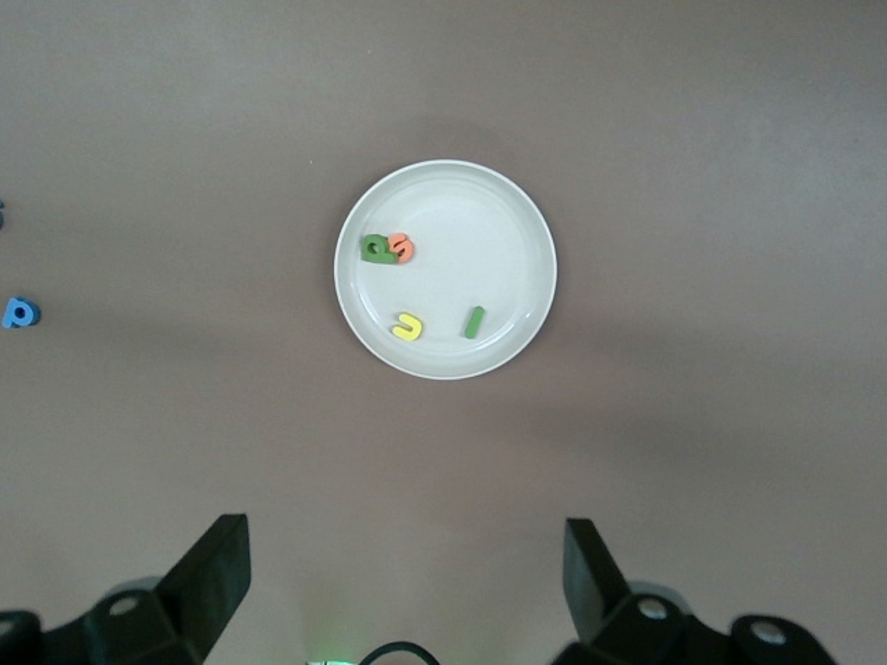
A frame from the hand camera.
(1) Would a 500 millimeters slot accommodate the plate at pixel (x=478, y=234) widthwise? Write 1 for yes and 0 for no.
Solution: 1
